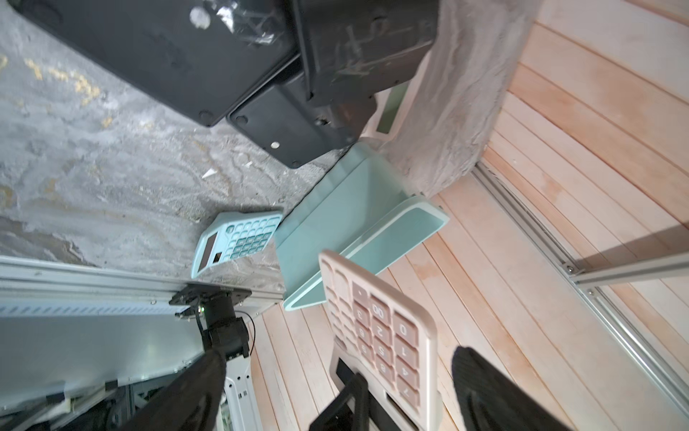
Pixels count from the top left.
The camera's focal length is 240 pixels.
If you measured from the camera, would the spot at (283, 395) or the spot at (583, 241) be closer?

the spot at (583, 241)

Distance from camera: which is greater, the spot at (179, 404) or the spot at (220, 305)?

the spot at (220, 305)

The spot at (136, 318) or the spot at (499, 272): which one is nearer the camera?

the spot at (136, 318)

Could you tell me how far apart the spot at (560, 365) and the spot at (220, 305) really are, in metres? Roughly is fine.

0.83 m

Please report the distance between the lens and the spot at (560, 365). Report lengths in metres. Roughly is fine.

0.59 m

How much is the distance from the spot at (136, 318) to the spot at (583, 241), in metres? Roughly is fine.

1.00 m

